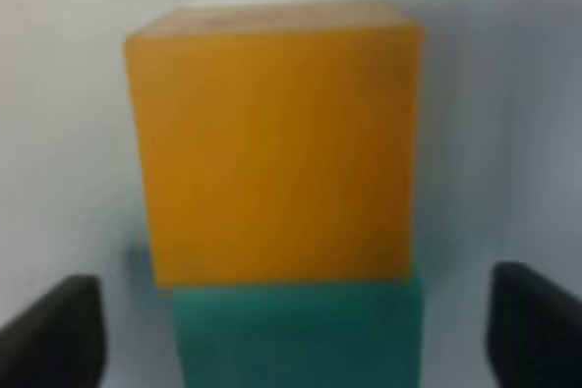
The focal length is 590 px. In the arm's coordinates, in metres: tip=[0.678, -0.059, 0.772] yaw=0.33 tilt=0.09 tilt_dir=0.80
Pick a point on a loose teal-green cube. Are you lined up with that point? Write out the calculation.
Loose teal-green cube: at (297, 334)
Spot straight below the gripper: (288, 307)
Error right in the image: about -0.002 m
Error up in the image: about 0.008 m (measured in the arm's xy plane; from this camera angle, the point appears below the landing spot)
Image right, in the arm's axes = (cos(yaw), sin(yaw)) = (cos(0.33), sin(0.33)) = (0.946, 0.324)
Image up, in the arm's axes = (-sin(yaw), cos(yaw)) = (-0.324, 0.946)
Move = error right * image right + error up * image up = -0.002 * (0.946, 0.324) + 0.008 * (-0.324, 0.946) = (-0.004, 0.007) m
New position = tip + move = (0.678, -0.059) + (-0.004, 0.007) = (0.674, -0.052) m
Length of the move = sqrt((-0.004)^2 + 0.007^2) = 0.008 m
Lined up (within 0.02 m)? 0.008 < 0.02, so yes
